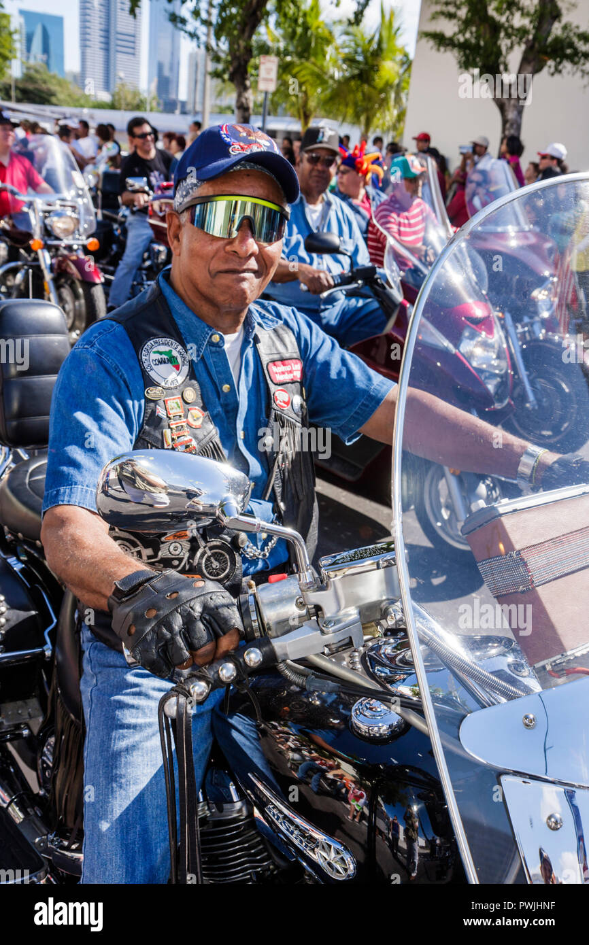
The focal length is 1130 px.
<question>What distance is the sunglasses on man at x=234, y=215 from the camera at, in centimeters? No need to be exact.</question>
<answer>Approximately 171 cm</answer>
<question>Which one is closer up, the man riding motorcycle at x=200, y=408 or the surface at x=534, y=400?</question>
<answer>The surface at x=534, y=400</answer>
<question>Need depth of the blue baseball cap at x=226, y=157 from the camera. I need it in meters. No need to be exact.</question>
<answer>Approximately 1.72 m</answer>
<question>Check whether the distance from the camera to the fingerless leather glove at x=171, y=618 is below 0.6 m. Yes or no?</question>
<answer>No</answer>
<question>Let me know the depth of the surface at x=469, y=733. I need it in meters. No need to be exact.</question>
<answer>Approximately 1.22 m</answer>
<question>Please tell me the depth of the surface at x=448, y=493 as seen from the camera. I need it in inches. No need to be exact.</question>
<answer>Approximately 54 in</answer>
